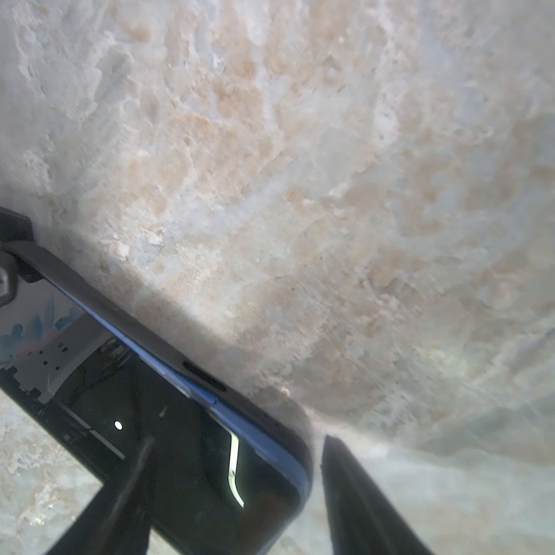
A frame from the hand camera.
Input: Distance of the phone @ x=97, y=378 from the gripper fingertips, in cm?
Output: The phone @ x=97, y=378 is 6.9 centimetres away.
